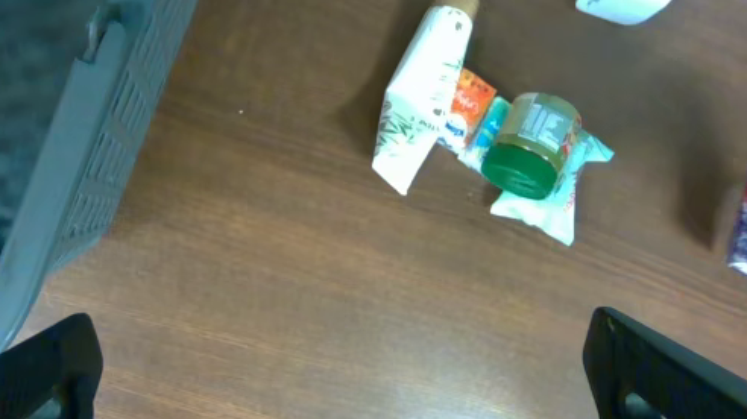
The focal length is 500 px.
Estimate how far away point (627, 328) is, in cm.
8.3
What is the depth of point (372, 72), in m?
0.504
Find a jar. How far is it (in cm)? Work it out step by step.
Location: (532, 148)
Edge pixels: (510, 190), (557, 97)
Span in pixels = √((557 - 510)² + (190 - 97)²) = 104 px
Real span ≈ 9.4 cm
Depth = focal length · real span / span in pixels = 500 · 9.4 / 104 = 45.2 cm
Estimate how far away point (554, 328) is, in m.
0.510
